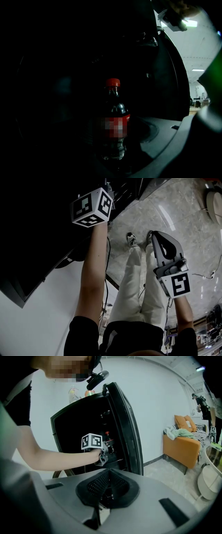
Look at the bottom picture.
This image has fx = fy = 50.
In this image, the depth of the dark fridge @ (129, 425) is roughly 0.182m.
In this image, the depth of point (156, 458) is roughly 0.858m.
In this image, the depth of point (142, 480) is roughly 0.060m.
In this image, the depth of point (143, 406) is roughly 0.602m.
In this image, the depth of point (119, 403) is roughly 0.167m.
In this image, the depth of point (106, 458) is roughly 0.269m.
